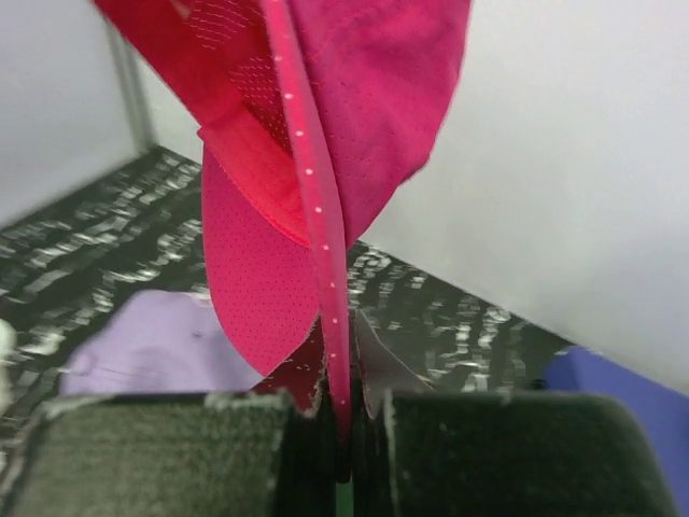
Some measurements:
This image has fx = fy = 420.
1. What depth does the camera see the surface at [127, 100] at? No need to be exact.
763 mm
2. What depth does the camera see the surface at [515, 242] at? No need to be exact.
591 mm
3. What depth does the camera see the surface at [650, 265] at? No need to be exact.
518 mm
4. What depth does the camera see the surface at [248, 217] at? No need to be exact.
201 mm
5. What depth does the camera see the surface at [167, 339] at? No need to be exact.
273 mm
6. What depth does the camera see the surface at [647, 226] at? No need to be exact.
493 mm
